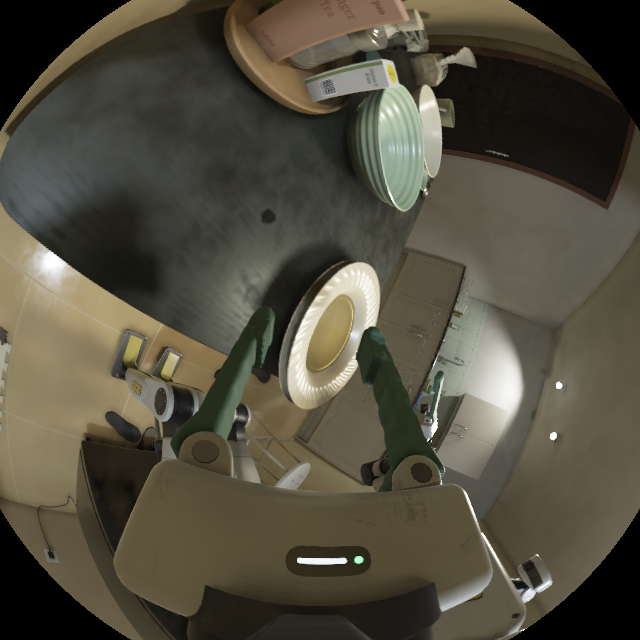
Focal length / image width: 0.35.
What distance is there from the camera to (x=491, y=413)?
1.73 meters

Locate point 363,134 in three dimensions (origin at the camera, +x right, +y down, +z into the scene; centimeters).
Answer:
(4.9, -21.1, 19.0)

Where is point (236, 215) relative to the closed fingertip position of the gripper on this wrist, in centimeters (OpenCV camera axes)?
(-7.3, -10.7, 0.2)

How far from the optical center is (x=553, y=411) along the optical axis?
1278 mm

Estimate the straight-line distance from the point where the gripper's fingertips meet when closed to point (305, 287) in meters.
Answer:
0.13

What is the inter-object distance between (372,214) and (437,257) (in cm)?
251.5

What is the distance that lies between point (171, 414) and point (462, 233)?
2.56 metres

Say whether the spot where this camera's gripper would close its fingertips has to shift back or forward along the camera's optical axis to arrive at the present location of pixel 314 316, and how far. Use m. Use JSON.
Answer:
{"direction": "forward", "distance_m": 0.093}

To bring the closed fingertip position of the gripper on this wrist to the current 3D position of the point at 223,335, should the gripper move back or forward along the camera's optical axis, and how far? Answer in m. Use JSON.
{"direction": "forward", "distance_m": 0.038}

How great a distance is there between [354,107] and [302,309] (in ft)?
1.04

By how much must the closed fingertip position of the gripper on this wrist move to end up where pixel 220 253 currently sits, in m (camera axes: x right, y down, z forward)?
(-0.086, -0.072, 0.005)

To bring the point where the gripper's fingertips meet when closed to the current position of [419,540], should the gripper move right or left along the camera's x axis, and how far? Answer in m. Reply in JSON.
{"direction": "right", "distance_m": 0.028}

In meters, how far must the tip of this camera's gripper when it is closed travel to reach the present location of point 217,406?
0.11

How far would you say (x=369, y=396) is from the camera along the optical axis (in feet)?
6.89

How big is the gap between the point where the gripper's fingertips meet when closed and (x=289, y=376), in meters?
0.12

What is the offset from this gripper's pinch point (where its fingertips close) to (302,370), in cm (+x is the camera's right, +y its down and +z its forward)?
(-2.1, 5.6, 12.2)

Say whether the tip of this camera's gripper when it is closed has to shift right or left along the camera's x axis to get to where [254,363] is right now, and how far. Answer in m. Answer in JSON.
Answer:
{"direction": "left", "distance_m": 0.041}

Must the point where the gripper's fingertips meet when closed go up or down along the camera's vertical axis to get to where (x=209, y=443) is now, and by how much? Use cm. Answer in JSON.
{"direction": "down", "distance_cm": 2.8}

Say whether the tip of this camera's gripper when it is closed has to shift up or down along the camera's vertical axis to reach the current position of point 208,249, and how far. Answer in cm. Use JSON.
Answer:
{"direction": "up", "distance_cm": 7.3}

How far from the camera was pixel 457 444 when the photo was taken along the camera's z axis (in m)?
1.75
